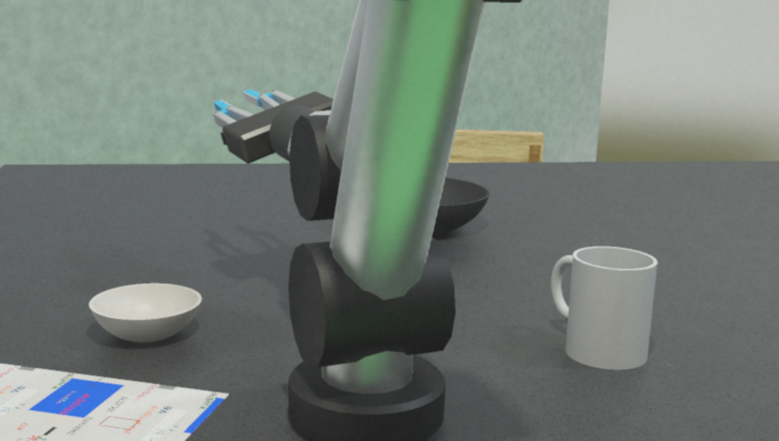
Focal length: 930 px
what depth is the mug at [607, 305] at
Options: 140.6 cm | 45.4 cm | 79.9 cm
79.9 cm

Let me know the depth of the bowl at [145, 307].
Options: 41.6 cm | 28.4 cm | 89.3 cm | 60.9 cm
89.3 cm

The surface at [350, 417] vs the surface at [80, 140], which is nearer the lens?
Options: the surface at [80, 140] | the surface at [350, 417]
the surface at [350, 417]

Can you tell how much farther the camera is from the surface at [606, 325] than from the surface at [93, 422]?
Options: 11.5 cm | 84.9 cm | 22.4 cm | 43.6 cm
11.5 cm

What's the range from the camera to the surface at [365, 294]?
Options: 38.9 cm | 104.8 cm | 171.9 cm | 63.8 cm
63.8 cm

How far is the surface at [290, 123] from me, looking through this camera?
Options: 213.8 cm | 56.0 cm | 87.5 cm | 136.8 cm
87.5 cm

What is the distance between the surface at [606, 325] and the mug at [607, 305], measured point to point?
1.8 cm

